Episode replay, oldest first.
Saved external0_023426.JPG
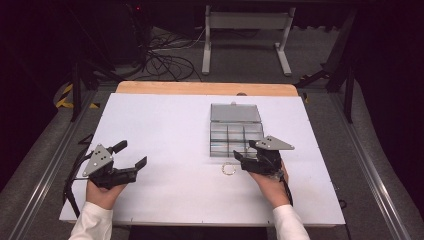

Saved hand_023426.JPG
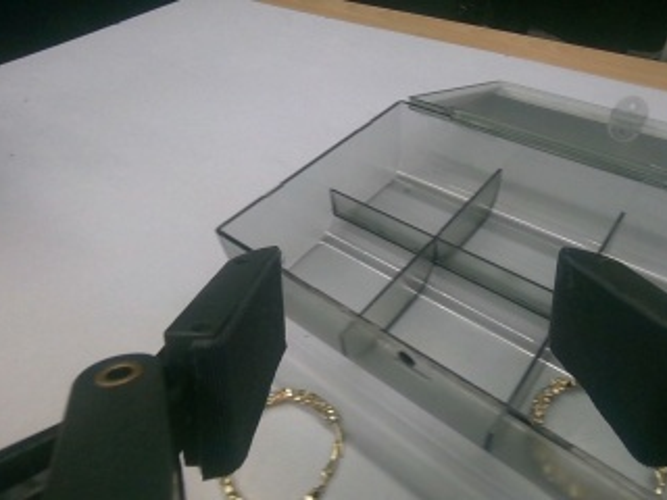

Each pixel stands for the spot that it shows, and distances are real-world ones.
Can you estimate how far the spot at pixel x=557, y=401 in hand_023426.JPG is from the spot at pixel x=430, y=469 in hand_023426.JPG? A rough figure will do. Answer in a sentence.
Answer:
The Euclidean distance from the spot at pixel x=430, y=469 in hand_023426.JPG to the spot at pixel x=557, y=401 in hand_023426.JPG measures 5 centimetres.
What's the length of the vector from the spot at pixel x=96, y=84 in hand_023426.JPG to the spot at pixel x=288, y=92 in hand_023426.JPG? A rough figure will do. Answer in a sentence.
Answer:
From the spot at pixel x=96, y=84 in hand_023426.JPG to the spot at pixel x=288, y=92 in hand_023426.JPG it is 18 centimetres.
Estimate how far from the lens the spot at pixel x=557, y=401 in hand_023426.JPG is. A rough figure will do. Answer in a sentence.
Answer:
The depth of the spot at pixel x=557, y=401 in hand_023426.JPG is 16 centimetres.
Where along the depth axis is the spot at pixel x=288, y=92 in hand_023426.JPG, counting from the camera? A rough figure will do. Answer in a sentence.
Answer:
Looking through the camera, the spot at pixel x=288, y=92 in hand_023426.JPG is about 36 centimetres away.
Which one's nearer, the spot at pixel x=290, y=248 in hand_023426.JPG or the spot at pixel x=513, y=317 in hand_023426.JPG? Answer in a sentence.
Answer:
Between the spot at pixel x=290, y=248 in hand_023426.JPG and the spot at pixel x=513, y=317 in hand_023426.JPG, the one that comes first in depth is the spot at pixel x=513, y=317 in hand_023426.JPG.
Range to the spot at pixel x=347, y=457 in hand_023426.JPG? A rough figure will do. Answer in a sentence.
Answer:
The distance between the lens and the spot at pixel x=347, y=457 in hand_023426.JPG is 16 centimetres.
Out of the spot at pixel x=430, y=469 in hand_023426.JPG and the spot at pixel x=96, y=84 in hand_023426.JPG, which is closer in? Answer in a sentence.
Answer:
When the spot at pixel x=430, y=469 in hand_023426.JPG and the spot at pixel x=96, y=84 in hand_023426.JPG are compared by distance to the camera, the closer is the spot at pixel x=430, y=469 in hand_023426.JPG.
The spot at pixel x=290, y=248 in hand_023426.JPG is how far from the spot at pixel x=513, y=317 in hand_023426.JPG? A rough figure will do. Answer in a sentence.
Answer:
The distance separating the spot at pixel x=513, y=317 in hand_023426.JPG and the spot at pixel x=290, y=248 in hand_023426.JPG is roughly 10 centimetres.
